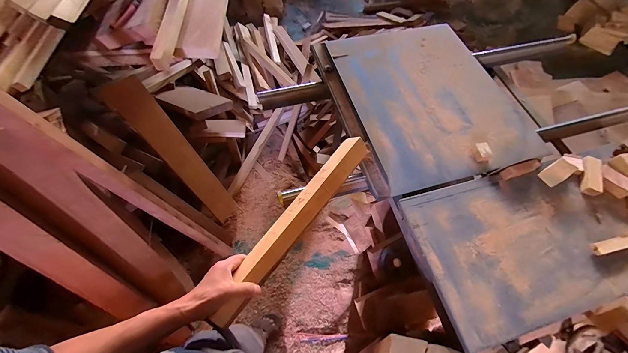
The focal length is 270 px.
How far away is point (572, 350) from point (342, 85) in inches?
41.42

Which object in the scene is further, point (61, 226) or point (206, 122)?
point (206, 122)

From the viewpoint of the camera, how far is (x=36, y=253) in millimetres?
740

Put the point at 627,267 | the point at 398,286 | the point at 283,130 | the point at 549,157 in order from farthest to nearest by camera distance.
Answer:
the point at 283,130, the point at 398,286, the point at 549,157, the point at 627,267

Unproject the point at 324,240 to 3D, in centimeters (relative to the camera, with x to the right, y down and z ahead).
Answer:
(5.4, 34.2, 143.5)

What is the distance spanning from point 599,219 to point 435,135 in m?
0.510

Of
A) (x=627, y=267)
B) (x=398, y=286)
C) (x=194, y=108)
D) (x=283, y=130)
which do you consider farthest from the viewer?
(x=283, y=130)

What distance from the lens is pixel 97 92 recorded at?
1.134m

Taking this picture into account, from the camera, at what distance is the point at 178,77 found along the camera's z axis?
135.8 centimetres

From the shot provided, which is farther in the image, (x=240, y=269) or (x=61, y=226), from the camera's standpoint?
(x=61, y=226)

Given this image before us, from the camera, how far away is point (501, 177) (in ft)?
2.695

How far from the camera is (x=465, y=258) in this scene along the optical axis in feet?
2.287

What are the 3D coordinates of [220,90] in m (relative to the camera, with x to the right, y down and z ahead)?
(-0.528, -0.487, 1.525)

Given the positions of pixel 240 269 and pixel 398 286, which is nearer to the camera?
pixel 240 269

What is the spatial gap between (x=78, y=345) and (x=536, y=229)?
1.043 metres

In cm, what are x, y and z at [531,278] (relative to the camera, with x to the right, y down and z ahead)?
(56.5, 26.5, 69.8)

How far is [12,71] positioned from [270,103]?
0.694 metres

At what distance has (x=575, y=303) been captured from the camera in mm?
664

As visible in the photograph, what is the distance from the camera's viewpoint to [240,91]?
147.1 centimetres

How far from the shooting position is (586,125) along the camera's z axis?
104.5cm

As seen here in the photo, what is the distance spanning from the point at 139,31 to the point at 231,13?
58.39 inches

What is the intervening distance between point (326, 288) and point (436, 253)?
0.758 metres

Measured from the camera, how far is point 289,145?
5.365ft
